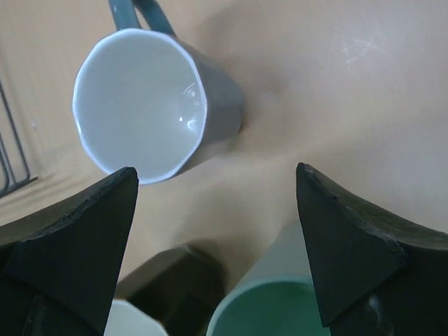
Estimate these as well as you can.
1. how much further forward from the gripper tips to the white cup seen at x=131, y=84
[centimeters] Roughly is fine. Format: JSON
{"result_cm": 8}
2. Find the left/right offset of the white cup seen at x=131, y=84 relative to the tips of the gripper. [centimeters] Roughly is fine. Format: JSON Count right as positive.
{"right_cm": -6}
